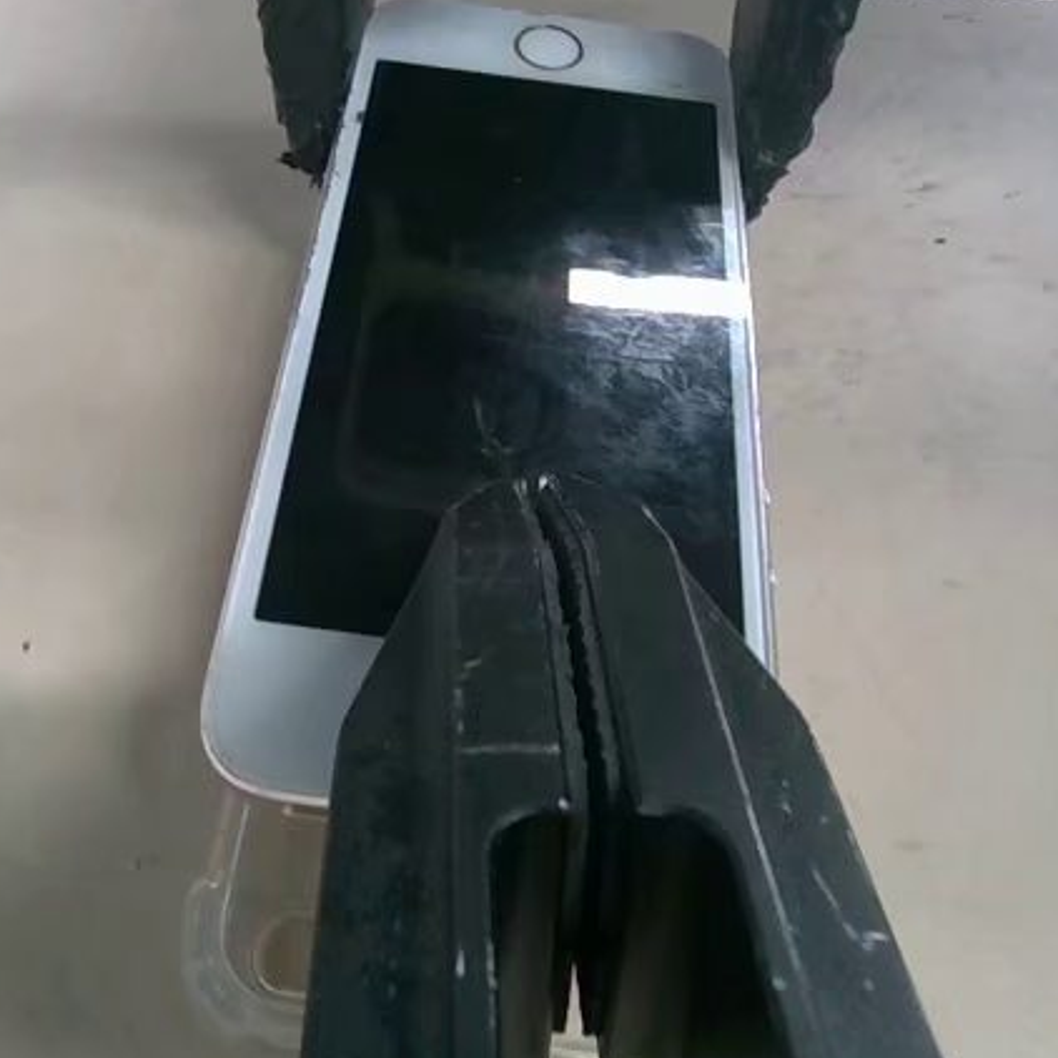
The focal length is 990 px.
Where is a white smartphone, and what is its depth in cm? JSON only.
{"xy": [522, 307], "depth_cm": 12.1}
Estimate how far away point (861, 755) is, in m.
0.119
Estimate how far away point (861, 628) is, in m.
0.128
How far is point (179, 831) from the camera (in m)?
0.110
